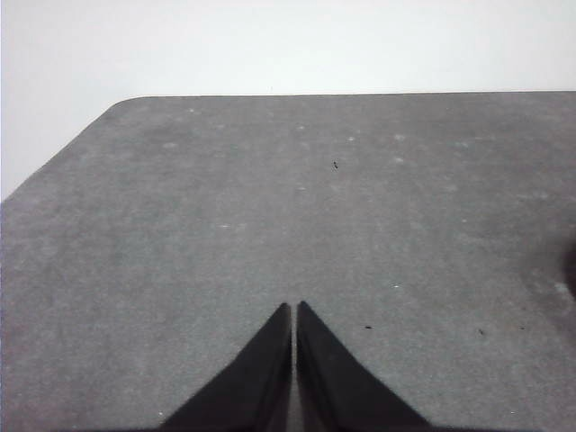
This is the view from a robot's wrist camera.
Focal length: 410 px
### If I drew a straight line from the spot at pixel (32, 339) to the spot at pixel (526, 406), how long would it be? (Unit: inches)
Estimated: 11.7 inches.

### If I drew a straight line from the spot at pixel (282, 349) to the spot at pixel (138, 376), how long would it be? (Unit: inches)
Estimated: 7.1 inches.

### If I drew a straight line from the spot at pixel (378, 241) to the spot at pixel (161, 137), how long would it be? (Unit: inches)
Estimated: 13.3 inches.

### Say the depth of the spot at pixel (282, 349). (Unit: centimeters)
9.5 centimeters.

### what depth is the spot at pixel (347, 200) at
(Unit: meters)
It's 0.407 meters away.

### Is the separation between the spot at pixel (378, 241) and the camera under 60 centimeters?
yes

